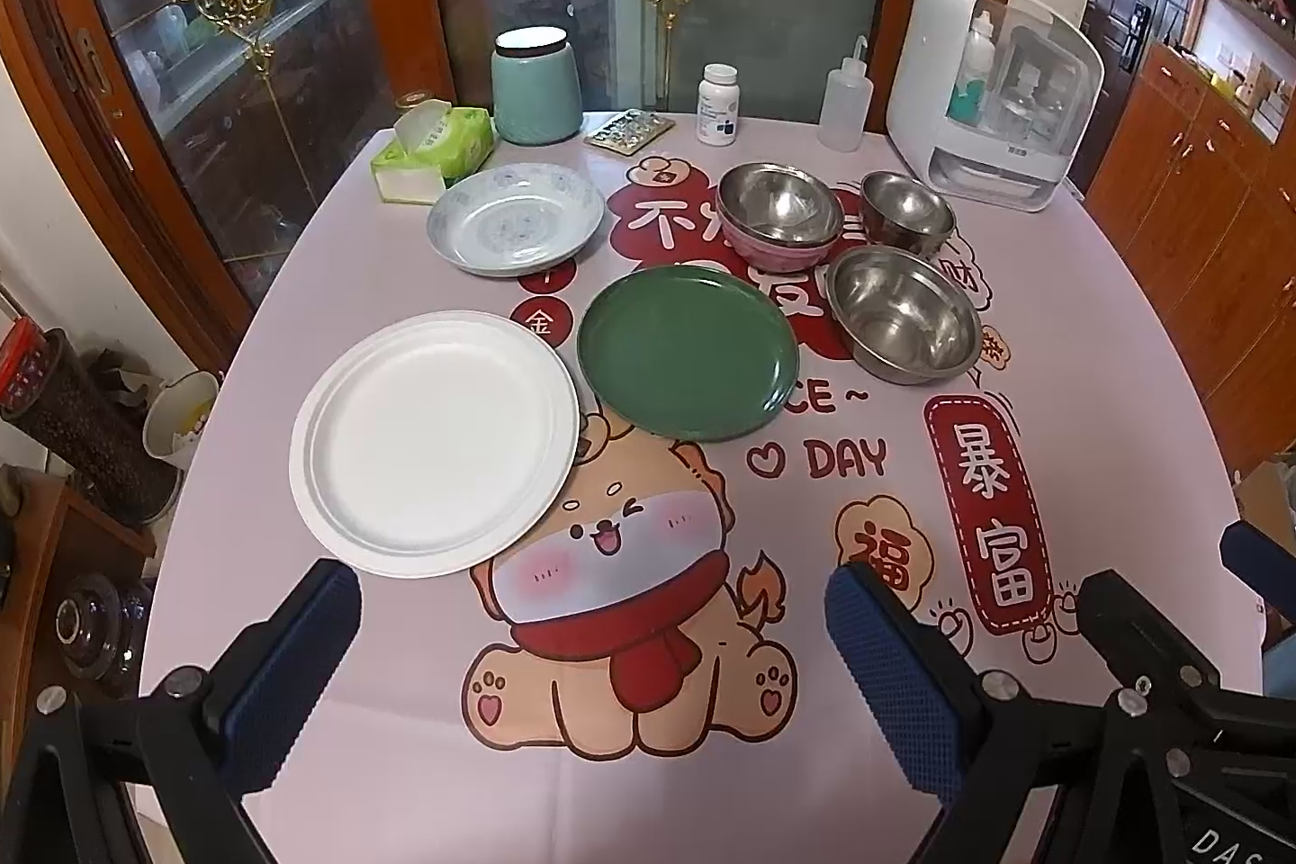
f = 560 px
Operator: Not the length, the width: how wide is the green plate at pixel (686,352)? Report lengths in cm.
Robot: Somewhere near 17.7 cm.
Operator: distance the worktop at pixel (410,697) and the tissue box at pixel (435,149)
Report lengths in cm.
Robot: Estimated: 53.8 cm.
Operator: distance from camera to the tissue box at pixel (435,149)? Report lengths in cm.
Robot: It's about 55.6 cm away.
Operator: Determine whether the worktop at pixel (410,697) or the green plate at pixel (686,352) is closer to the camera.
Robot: The worktop is nearer the lens.
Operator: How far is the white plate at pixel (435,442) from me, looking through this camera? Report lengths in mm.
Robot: I'd estimate 412 mm.
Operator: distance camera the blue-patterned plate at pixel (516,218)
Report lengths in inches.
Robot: Close to 21.8 in.
